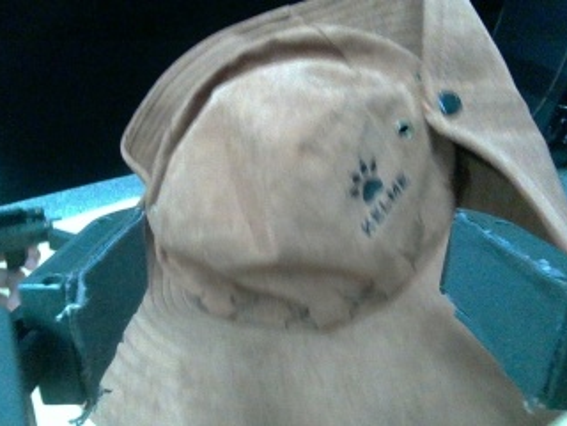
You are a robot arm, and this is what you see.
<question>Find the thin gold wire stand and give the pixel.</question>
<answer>There isn't a thin gold wire stand in this view.</answer>
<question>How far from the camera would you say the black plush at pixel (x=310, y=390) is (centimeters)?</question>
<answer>I don't see the black plush anywhere in the frame.</answer>
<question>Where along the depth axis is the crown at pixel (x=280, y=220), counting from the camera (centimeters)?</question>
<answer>18.7 cm.</answer>
